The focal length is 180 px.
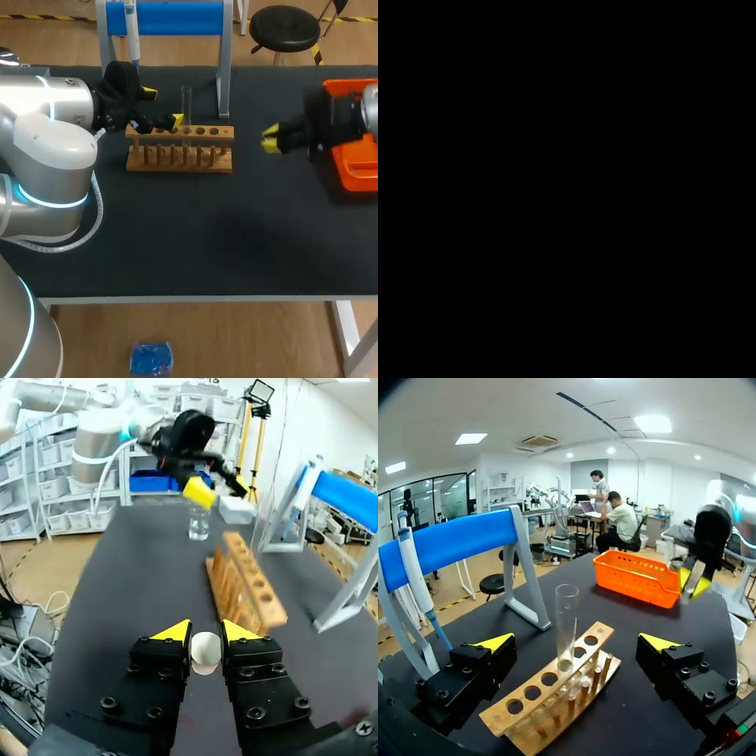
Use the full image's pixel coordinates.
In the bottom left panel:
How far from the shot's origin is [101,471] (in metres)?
0.321

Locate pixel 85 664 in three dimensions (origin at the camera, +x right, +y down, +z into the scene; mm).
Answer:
(-164, 152, 222)

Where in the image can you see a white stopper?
(203, 648)

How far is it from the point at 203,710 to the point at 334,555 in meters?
2.741

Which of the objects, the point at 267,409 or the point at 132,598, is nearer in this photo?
the point at 132,598

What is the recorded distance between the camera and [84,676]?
0.205m

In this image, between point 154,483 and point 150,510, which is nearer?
point 150,510

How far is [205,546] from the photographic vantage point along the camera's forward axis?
1.667ft

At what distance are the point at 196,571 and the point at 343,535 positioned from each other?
3.046 m

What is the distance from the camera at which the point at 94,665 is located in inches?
8.82

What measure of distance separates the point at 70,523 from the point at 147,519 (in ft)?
5.950

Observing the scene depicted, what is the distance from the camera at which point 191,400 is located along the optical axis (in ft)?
4.073

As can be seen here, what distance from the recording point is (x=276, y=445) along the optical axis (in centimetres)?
195.8

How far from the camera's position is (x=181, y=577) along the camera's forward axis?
0.400 meters

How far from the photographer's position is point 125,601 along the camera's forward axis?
0.336m

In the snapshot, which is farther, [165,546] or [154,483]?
[154,483]

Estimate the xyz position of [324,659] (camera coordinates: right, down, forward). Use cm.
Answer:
(23.2, 17.0, 22.6)

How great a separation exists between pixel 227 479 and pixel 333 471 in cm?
339.4
